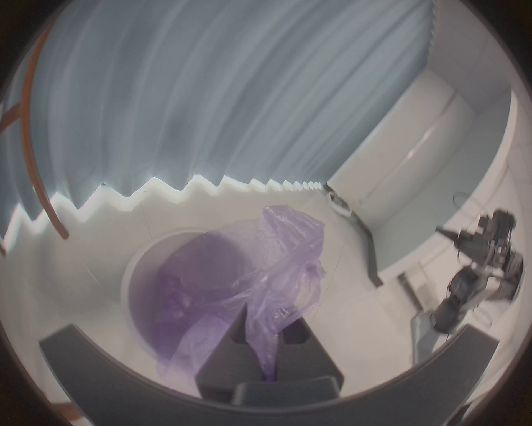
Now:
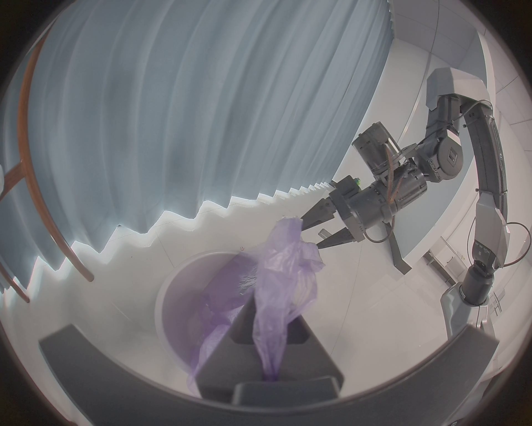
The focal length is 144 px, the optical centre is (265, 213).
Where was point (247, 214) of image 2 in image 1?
[237, 197]
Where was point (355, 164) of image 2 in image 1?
[352, 173]
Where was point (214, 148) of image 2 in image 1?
[218, 123]
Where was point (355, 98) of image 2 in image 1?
[369, 109]
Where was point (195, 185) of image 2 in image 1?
[189, 156]
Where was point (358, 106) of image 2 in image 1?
[370, 118]
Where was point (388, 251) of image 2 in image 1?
[365, 261]
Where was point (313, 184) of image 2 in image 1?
[308, 181]
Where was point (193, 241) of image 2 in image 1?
[176, 213]
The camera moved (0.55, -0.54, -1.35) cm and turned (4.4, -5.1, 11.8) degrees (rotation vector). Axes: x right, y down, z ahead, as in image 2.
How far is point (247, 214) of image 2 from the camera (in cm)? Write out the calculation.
Same point in image 1: (237, 197)
Lens distortion: small
Corrected for the turn = (237, 197) rotated by (-4.4, 5.1, -11.8) degrees = (249, 213)
Disparity in x = 249 - 247 = 2 px, too small to triangulate
Estimated depth: about 81.3 cm
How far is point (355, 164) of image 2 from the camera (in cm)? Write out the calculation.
Same point in image 1: (352, 173)
Lens distortion: too large to triangulate
Estimated depth: about 174.6 cm
